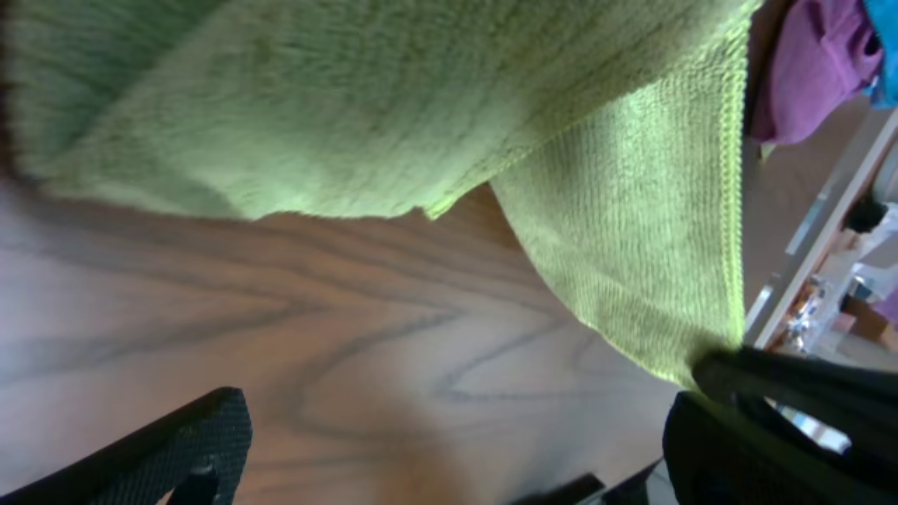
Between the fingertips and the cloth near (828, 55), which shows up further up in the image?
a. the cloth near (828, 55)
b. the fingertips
a
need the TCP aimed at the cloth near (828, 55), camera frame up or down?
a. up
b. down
a
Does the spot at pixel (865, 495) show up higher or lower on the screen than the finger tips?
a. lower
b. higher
a
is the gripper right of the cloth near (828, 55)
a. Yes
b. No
b
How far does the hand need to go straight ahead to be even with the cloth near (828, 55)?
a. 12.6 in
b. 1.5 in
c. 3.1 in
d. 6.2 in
a
